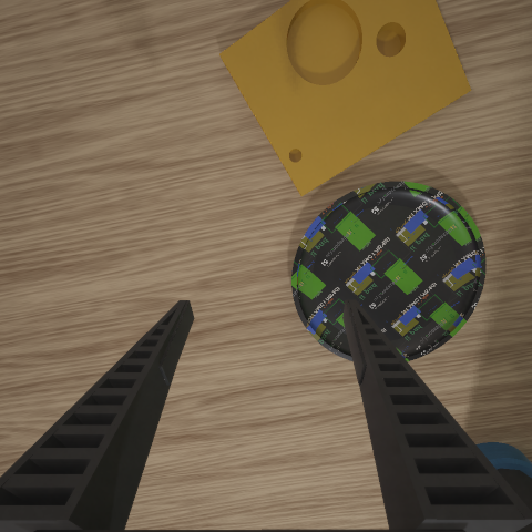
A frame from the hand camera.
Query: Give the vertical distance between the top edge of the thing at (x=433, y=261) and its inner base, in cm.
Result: 1
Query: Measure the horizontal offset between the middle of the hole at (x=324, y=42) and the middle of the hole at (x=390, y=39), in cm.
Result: 4
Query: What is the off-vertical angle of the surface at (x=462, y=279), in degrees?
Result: 71
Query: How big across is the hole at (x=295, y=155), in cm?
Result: 1
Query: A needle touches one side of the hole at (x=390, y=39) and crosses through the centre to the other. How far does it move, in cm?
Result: 2
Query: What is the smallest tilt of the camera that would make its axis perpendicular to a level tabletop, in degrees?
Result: 15
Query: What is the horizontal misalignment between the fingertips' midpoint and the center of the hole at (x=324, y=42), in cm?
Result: 16
